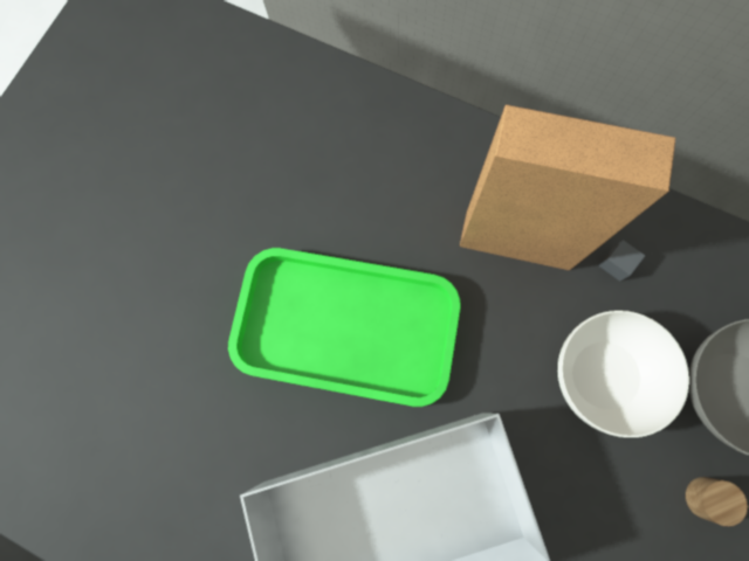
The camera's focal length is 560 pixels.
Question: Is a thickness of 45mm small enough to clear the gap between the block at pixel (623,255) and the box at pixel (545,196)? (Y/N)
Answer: N

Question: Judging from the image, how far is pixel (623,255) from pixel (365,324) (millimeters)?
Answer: 251

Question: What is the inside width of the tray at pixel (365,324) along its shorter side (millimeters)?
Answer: 108

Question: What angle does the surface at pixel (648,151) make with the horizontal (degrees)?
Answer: 0

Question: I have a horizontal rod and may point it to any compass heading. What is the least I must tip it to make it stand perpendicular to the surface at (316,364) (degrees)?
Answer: 90

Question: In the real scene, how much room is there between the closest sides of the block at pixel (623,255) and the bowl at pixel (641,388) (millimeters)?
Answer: 43

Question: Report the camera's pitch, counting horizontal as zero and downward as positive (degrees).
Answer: 77

